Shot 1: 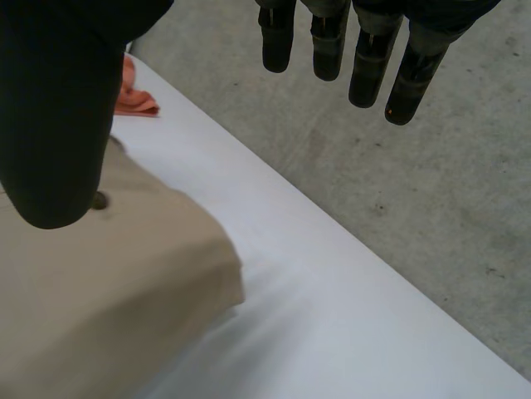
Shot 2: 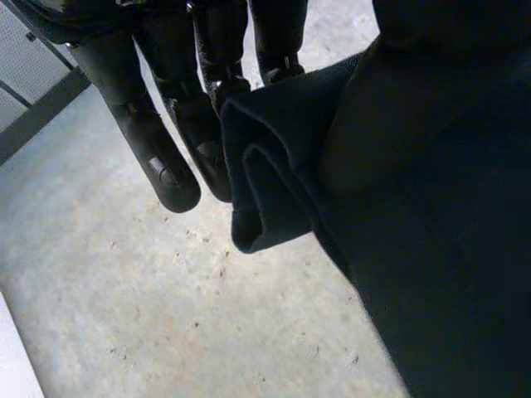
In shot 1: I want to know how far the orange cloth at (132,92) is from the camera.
Somewhere near 53.4 cm.
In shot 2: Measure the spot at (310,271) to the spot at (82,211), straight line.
Around 64.6 cm, point to point.
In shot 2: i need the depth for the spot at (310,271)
Depth: 58.0 cm.
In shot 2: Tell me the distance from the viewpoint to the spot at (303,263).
Close to 59.1 cm.
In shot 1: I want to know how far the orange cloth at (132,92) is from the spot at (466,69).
Roughly 54.4 cm.
